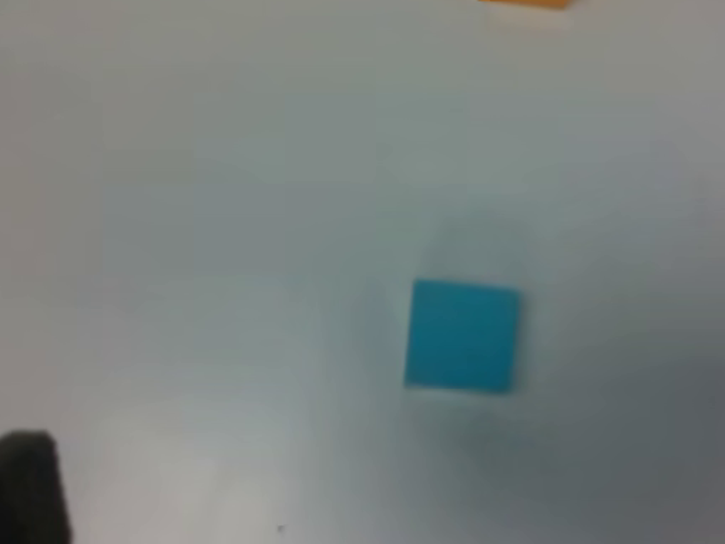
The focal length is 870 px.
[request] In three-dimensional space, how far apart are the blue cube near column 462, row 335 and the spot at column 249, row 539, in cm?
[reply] About 12.1 cm
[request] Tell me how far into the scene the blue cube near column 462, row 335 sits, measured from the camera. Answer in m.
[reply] About 0.333 m
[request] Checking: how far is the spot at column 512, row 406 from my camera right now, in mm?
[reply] About 365 mm
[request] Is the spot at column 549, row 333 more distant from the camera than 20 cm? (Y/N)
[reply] Y
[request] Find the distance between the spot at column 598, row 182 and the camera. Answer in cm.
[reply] About 38.7 cm
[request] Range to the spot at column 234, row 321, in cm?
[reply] About 37.7 cm
